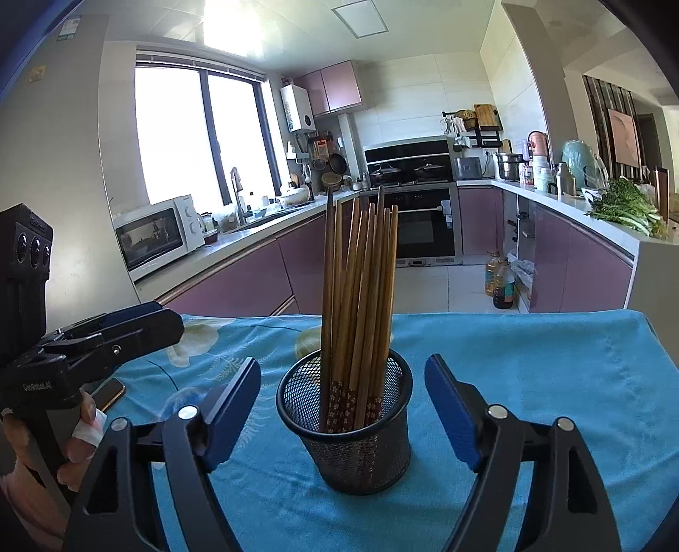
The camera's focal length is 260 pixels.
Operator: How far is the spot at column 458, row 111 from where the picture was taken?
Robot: Around 2.030 metres.
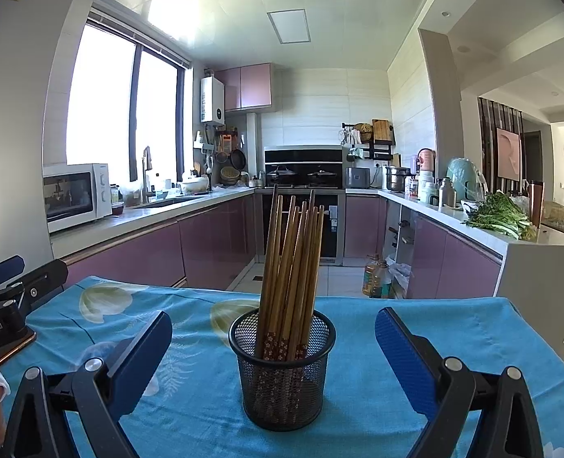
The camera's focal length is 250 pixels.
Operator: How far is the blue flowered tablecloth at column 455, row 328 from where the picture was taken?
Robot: Around 0.302 metres.
